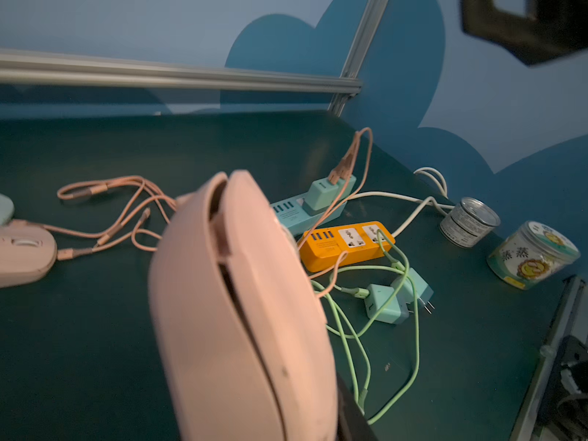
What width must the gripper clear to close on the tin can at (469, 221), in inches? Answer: 3.6 inches
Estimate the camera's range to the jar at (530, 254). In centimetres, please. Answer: 40.2 centimetres
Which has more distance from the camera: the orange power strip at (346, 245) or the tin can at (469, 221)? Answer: The tin can
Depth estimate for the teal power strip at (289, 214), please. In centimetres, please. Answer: 35.6 centimetres
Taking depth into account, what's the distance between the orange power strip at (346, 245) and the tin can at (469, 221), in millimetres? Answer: 275 millimetres
